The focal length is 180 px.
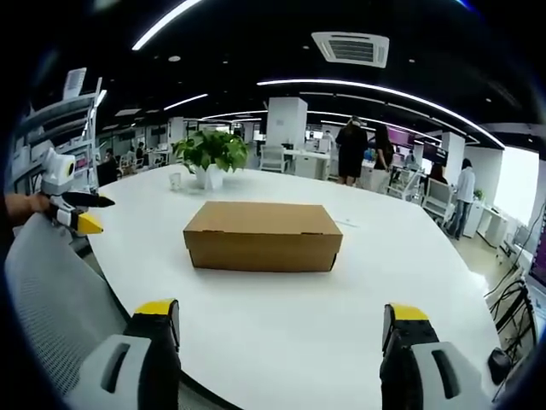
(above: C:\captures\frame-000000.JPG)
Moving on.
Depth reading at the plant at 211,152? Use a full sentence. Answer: The camera's distance to the plant at 211,152 comes out to 2.4 ft.
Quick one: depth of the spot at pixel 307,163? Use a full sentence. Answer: The spot at pixel 307,163 appears at a camera distance of 10.6 ft.
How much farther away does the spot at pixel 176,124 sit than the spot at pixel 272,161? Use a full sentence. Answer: The depth offset of the spot at pixel 176,124 relative to the spot at pixel 272,161 is 5.3 ft.
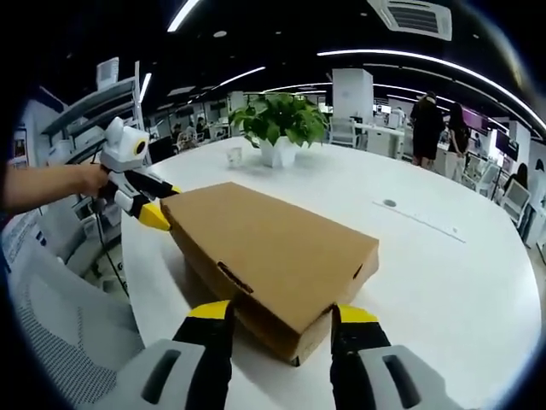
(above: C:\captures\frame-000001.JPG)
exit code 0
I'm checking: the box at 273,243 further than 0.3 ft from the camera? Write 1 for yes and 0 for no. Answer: 1
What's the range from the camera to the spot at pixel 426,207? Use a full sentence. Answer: The spot at pixel 426,207 appears at a camera distance of 1.3 ft.
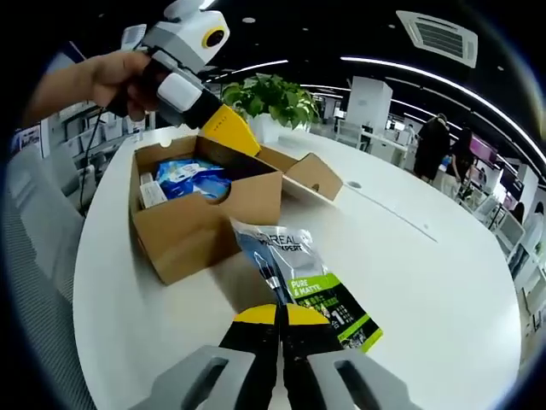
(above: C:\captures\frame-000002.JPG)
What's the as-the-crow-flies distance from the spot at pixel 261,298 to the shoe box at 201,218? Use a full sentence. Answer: In the real scene, the spot at pixel 261,298 and the shoe box at 201,218 are separated by 0.3 ft, point to point.
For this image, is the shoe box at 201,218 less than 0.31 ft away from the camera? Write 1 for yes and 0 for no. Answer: 0
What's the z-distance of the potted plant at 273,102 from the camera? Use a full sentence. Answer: The potted plant at 273,102 is at a depth of 1.9 ft.
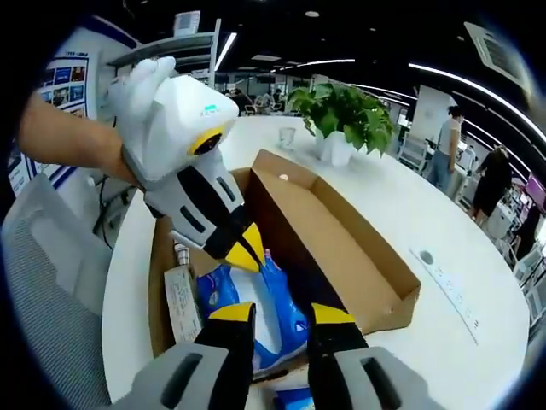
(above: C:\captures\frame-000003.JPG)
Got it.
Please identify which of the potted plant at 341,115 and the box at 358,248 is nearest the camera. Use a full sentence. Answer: Of the two, the potted plant at 341,115 and the box at 358,248, the one nearest the camera is the box.
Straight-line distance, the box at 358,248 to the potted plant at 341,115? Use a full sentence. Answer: The distance separating the box at 358,248 and the potted plant at 341,115 is roughly 1.3 ft.
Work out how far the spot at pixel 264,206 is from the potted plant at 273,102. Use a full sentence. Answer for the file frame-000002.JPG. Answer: In the real scene, the spot at pixel 264,206 and the potted plant at 273,102 are separated by 1.8 ft, point to point.
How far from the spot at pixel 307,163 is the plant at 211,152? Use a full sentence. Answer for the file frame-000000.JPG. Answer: The vector from the plant at 211,152 to the spot at pixel 307,163 has a length of 9.0 ft.
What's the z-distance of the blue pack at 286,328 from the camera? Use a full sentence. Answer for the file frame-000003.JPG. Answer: The distance between the lens and the blue pack at 286,328 is 0.5 ft.
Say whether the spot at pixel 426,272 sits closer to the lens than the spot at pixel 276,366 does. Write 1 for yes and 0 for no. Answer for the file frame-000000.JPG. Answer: 0
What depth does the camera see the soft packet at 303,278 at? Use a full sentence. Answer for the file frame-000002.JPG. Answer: The range from the camera to the soft packet at 303,278 is 0.4 ft.
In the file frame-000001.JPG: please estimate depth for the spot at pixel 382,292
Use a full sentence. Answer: The spot at pixel 382,292 lies at roughly 0.7 ft from the camera.
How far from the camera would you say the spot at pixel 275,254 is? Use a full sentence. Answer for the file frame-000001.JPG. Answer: The z-distance from the camera to the spot at pixel 275,254 is 0.4 ft.
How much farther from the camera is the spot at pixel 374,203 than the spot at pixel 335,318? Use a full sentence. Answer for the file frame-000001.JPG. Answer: The range offset of the spot at pixel 374,203 beyond the spot at pixel 335,318 is 1.1 ft.
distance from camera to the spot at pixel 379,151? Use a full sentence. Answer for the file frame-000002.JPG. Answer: The estimated depth of the spot at pixel 379,151 from the camera is 8.4 ft.
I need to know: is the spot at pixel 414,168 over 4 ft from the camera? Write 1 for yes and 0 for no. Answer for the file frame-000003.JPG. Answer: 1
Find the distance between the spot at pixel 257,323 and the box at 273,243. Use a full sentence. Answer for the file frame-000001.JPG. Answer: In the real scene, the spot at pixel 257,323 and the box at 273,243 are separated by 0.2 ft, point to point.
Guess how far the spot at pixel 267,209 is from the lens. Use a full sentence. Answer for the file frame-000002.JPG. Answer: The spot at pixel 267,209 sits 0.7 ft from the camera.
